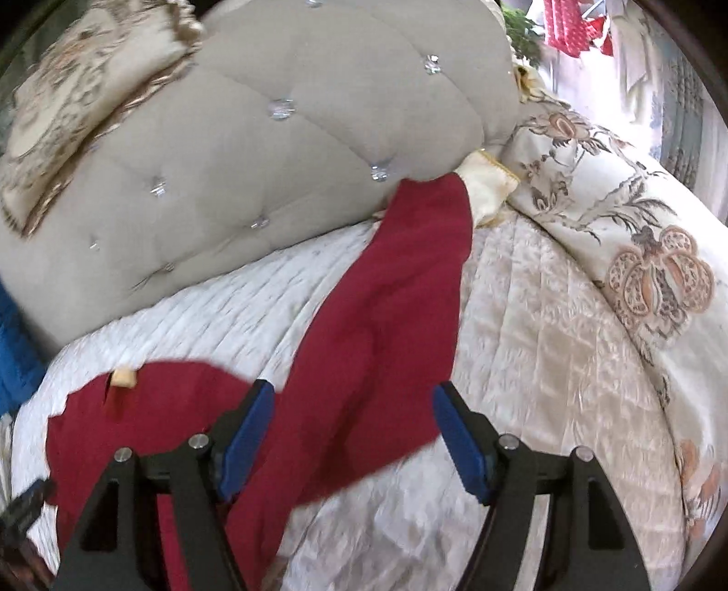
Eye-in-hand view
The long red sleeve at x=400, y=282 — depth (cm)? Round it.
Somewhere near 21 centimetres.
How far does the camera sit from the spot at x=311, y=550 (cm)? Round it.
The spot at x=311, y=550 sits about 12 centimetres away.
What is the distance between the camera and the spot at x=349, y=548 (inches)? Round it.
Estimated at 4 inches.
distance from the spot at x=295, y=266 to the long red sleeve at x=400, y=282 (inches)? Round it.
My estimate is 5 inches.
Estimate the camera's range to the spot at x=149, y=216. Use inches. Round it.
I'd say 10 inches.
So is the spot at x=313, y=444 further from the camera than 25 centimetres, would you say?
no
